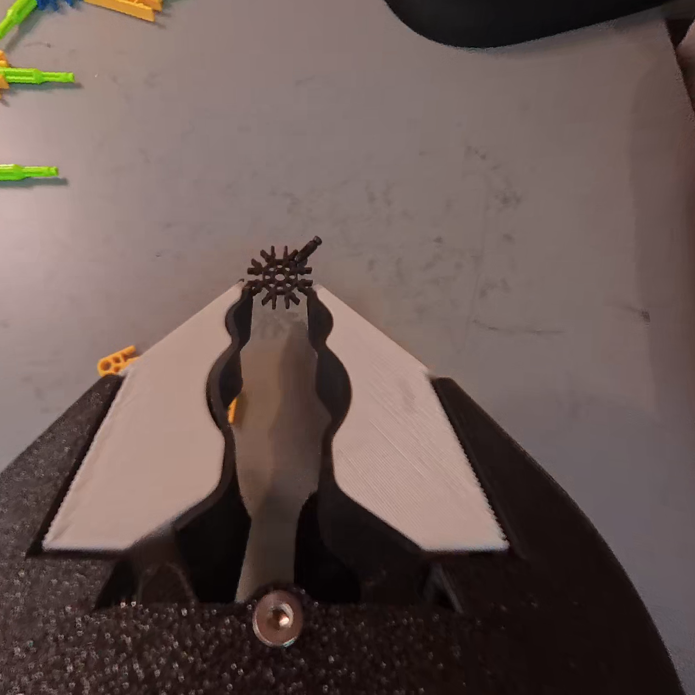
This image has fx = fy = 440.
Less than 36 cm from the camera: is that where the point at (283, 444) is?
yep
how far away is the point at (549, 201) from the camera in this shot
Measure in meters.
0.209 m
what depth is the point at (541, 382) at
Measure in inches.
7.2 in
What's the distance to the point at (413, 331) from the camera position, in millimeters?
179 mm
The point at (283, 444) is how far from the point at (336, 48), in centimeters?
19.1 cm
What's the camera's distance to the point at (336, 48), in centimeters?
21.5 cm
